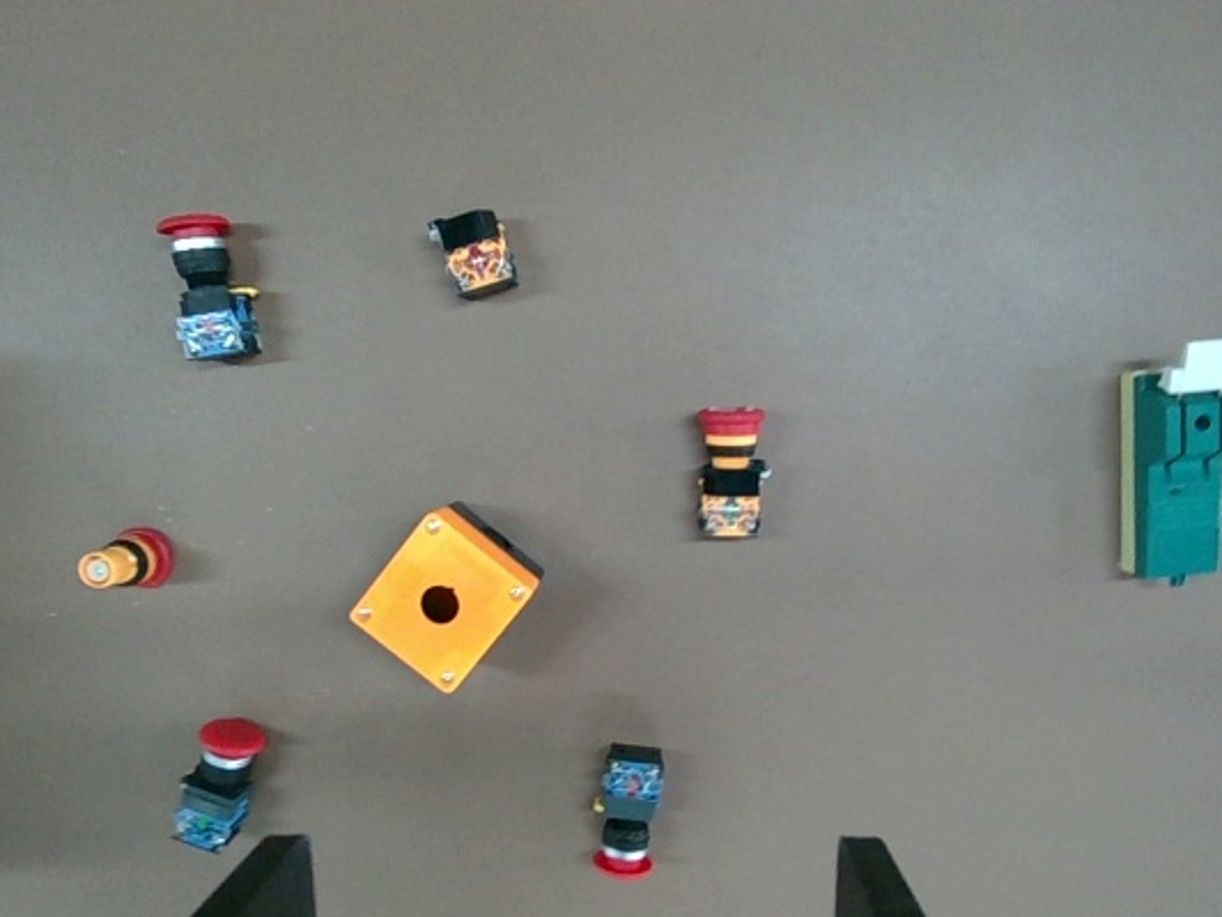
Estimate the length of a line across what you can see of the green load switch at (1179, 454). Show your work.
True size ≈ 12.8 cm
Edges: (1178, 584), (1180, 366)
Apparent size = √((1180 − 1178)² + (584 − 366)²) = 218 px
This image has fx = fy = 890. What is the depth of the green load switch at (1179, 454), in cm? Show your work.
Distance from the camera = focal length × true size / apparent size = 890 × 12.8 / 218 = 52.3 cm
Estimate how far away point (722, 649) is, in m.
0.559
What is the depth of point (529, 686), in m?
0.565
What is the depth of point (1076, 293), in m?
0.518
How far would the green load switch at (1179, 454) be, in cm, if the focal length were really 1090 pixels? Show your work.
Distance from the camera = focal length × true size / apparent size = 1090 × 12.8 / 218 = 64.0 cm
